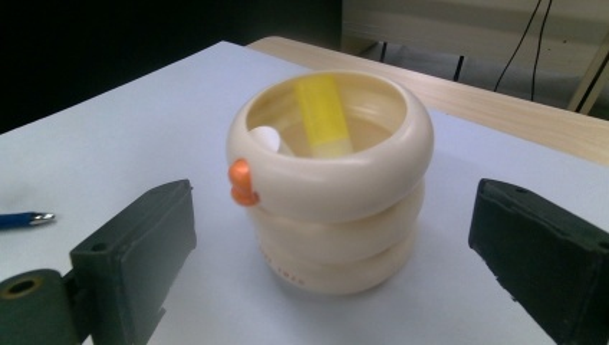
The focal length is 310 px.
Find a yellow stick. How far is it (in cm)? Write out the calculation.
Pixel: (323, 117)
Endpoints: (301, 121), (344, 111)
Size in the image = sqrt((344 - 301)^2 + (121 - 111)^2) = 44 px
Real size ≈ 2.7 cm
Distance = focal length * real size / size in the image = 310 * 2.7 / 44 = 19.0 cm
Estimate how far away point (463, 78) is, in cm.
165.8
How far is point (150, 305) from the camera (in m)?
0.068
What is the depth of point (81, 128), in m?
0.364
